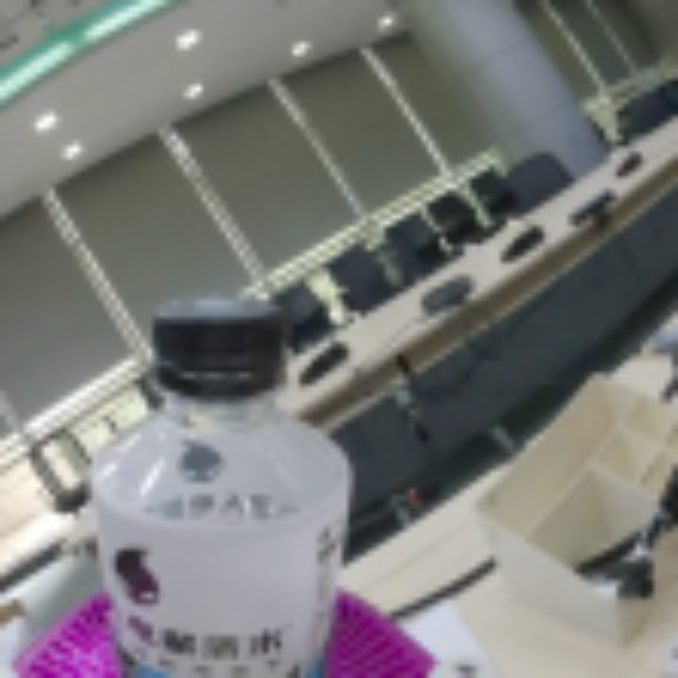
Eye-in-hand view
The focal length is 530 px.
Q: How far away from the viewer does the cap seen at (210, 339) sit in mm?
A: 89 mm from the camera.
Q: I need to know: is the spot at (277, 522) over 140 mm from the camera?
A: No
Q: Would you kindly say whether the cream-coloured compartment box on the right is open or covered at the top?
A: Open at the top
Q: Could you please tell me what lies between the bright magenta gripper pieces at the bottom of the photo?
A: A clear plastic bottle
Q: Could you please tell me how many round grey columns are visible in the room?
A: There is one round grey column.
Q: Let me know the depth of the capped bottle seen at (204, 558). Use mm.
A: Estimated at 81 mm.
